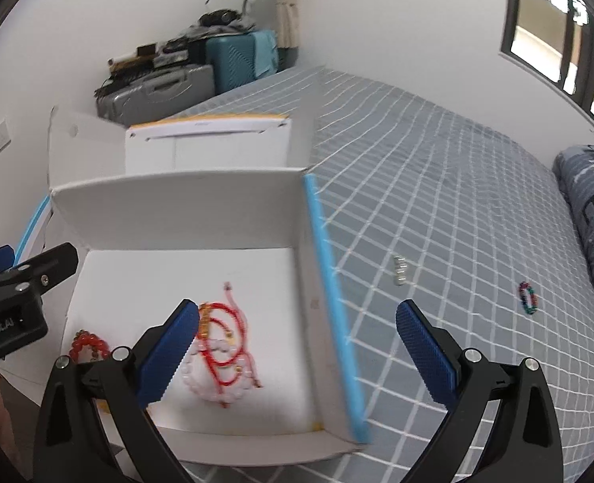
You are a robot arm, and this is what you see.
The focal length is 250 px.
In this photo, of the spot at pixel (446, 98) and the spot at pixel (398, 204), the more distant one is the spot at pixel (446, 98).
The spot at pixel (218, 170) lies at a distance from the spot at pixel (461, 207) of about 489 millimetres.
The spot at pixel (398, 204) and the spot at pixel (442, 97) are 818 millimetres apart.
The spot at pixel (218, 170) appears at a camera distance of 218 millimetres.
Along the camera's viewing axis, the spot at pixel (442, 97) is 799 millimetres out.
